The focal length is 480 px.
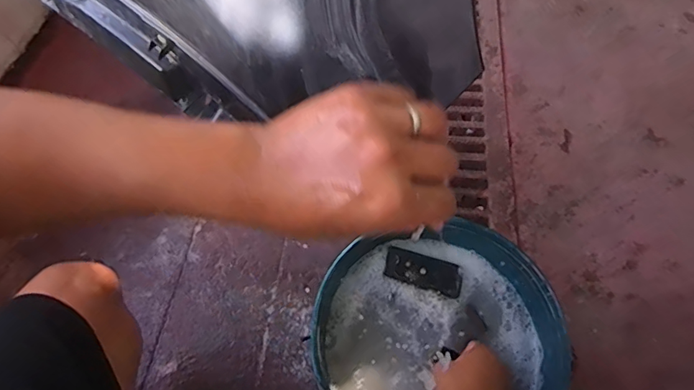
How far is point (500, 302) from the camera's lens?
2.154 ft

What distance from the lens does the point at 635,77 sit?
1269 millimetres

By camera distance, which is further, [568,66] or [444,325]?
[568,66]

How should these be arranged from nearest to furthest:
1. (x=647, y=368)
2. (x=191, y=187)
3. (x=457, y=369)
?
(x=191, y=187), (x=457, y=369), (x=647, y=368)

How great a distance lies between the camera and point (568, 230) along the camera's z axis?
1.002 meters

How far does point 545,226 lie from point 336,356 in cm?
59.5

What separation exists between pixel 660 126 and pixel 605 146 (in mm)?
193

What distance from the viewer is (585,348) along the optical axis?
896 millimetres

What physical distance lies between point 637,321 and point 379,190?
0.861m

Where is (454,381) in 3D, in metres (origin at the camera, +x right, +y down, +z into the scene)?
(0.121, 0.209, 0.532)

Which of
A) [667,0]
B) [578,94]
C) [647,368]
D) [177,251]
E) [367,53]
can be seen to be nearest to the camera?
[367,53]

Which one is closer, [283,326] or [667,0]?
[283,326]

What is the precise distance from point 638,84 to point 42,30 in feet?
5.675

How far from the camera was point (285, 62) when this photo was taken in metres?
0.353

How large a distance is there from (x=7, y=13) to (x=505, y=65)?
139.4 centimetres

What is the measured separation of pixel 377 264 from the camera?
25.73 inches

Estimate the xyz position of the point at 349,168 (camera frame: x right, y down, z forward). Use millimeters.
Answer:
(1, -15, 262)

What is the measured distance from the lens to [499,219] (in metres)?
1.005

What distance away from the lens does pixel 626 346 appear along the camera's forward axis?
2.844 ft

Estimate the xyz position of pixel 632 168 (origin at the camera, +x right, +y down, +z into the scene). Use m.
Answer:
(0.655, -0.061, 1.092)

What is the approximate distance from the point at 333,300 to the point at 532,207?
1.847 feet

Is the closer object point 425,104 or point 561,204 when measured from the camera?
point 425,104

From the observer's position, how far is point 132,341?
656 millimetres
